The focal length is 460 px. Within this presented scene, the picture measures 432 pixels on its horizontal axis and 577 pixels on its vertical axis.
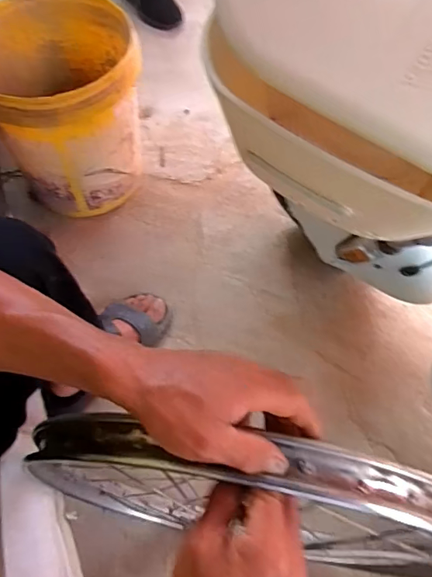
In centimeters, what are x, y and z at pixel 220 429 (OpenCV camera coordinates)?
(0.3, 9.3, 32.8)

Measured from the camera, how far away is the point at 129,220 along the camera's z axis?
3.378 ft

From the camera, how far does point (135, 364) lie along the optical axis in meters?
0.341

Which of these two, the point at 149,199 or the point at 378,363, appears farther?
the point at 149,199

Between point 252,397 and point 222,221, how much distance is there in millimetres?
732

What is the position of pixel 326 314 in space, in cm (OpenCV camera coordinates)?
(21.8, 4.7, 94.0)

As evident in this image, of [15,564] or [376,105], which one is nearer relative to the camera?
[376,105]

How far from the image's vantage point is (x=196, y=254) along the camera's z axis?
1012 millimetres

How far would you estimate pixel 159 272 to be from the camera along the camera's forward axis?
39.19 inches

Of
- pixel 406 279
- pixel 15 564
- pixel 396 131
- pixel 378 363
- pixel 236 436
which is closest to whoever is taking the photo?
pixel 396 131

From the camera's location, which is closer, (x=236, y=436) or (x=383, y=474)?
(x=236, y=436)

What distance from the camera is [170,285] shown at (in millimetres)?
988

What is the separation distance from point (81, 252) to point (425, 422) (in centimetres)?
73.1

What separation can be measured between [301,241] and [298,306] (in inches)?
5.64

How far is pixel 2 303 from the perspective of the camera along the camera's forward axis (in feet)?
1.141

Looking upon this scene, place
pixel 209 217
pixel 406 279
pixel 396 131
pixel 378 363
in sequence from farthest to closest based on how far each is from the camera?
pixel 209 217 > pixel 378 363 > pixel 406 279 > pixel 396 131

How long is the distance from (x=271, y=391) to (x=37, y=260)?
28.2 centimetres

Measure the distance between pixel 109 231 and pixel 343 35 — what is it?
0.781 metres

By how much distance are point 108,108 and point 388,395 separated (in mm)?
736

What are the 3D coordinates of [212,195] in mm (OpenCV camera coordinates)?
(-8, -219, 1069)

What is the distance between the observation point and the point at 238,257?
101.2 centimetres

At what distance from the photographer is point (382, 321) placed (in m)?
0.943

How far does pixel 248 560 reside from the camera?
0.312m
